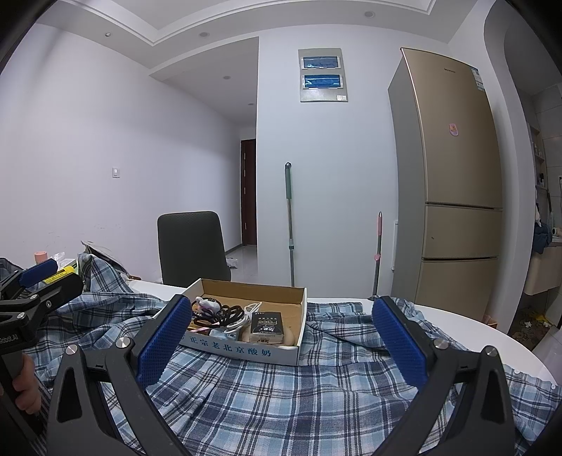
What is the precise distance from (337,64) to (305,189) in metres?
0.985

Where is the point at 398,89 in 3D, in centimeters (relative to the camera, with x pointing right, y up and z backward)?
(67.8, 82.4, -88.7)

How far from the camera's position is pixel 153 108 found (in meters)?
1.734

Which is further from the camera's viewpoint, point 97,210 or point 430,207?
point 97,210

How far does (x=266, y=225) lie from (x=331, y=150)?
660 mm

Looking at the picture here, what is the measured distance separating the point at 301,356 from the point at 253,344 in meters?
0.080

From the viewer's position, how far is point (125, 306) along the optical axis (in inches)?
12.42

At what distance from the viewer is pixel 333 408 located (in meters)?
0.173

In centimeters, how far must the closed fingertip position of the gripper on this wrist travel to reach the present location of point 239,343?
18.3

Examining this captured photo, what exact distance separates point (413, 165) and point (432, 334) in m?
0.947

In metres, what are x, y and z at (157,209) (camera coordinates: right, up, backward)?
(-1.327, 0.263, -2.064)

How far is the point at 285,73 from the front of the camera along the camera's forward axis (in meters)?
1.256

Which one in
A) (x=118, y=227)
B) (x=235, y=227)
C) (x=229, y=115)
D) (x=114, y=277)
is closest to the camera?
(x=114, y=277)

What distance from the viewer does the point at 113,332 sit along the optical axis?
0.255 metres

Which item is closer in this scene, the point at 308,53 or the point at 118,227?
the point at 308,53

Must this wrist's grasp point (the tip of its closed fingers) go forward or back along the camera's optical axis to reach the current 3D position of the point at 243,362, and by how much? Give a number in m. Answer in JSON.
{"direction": "forward", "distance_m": 0.138}

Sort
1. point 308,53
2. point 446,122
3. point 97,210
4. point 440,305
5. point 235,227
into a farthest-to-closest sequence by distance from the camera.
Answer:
point 235,227, point 97,210, point 308,53, point 440,305, point 446,122

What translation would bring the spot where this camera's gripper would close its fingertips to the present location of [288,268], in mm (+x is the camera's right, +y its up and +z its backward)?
(58, -197, -1341)

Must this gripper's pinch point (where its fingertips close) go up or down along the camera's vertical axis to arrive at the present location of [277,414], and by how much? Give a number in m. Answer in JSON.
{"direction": "down", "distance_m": 0.161}

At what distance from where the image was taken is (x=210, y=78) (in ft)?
6.471

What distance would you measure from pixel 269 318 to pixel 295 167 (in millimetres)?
1192

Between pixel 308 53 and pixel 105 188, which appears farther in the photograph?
pixel 105 188

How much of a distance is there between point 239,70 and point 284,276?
7.247 feet

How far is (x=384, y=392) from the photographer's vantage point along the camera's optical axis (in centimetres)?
18.8

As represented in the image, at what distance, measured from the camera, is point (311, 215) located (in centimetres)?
138.5

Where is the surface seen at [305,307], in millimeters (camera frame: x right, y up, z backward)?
(43, -124, -349)

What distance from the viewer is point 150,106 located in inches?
66.01
